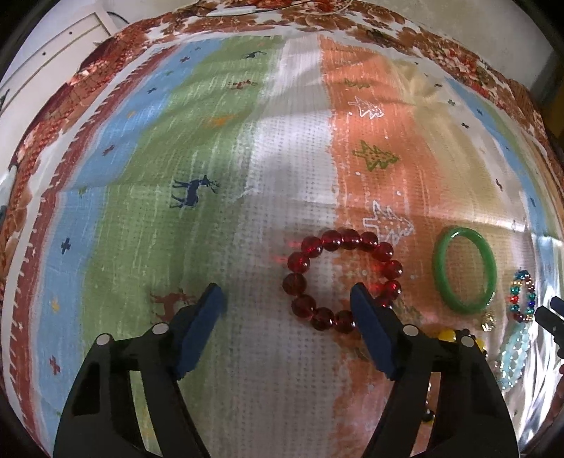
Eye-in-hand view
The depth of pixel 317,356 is 10.6 centimeters.
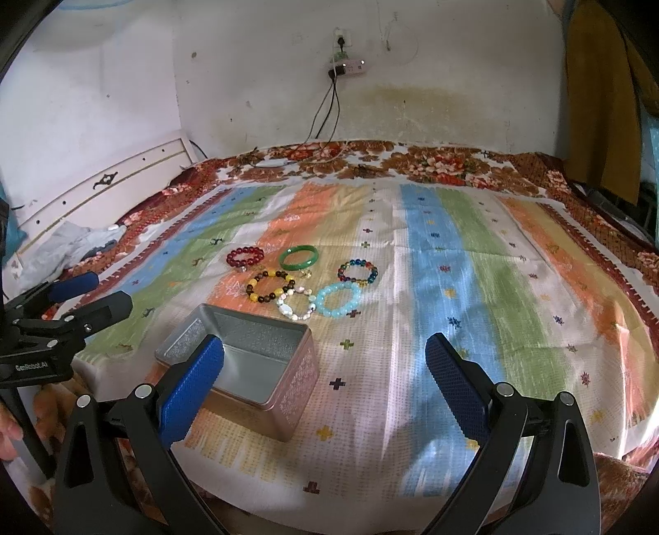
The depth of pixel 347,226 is 54.2 centimeters.
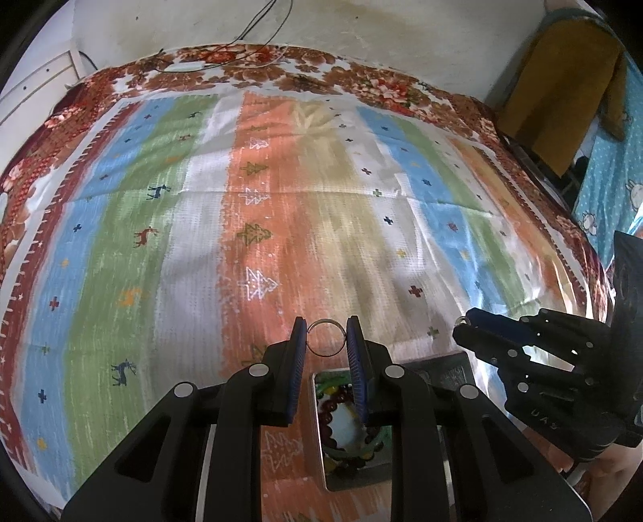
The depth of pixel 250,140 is 39.0 centimeters.
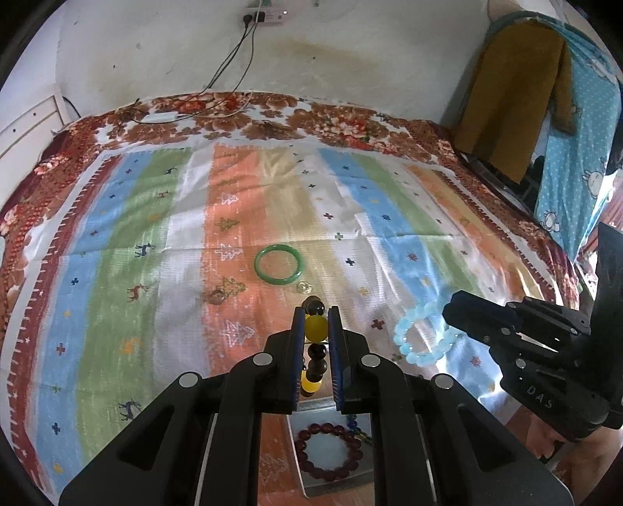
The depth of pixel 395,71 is 86.4 centimeters.
